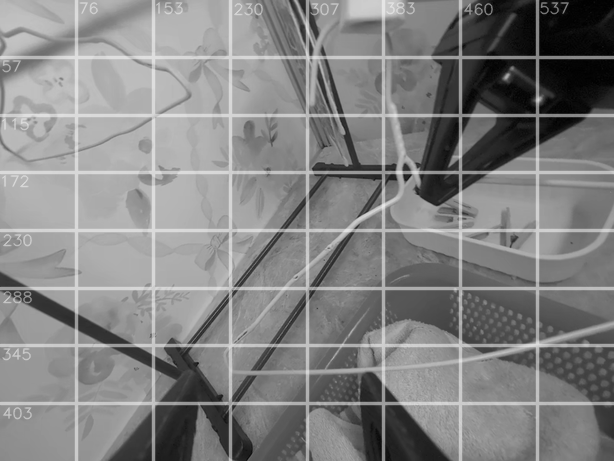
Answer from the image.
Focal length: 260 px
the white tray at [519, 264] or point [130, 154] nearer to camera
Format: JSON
{"answer": "white tray at [519, 264]"}
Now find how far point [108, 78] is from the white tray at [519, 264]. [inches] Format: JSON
{"answer_in": 27.7}
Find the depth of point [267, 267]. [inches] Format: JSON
{"answer_in": 23.9}
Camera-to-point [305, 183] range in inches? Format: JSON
{"answer_in": 30.7}
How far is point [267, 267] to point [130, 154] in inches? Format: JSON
{"answer_in": 14.2}
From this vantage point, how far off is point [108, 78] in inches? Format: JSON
{"answer_in": 17.8}
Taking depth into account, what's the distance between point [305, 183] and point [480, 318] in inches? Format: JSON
{"answer_in": 22.1}
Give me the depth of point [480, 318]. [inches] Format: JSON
{"answer_in": 12.0}
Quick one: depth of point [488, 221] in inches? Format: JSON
{"answer_in": 17.3}
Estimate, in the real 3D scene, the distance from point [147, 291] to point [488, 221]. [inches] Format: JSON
{"answer_in": 25.5}
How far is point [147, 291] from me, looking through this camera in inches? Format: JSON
{"answer_in": 20.6}
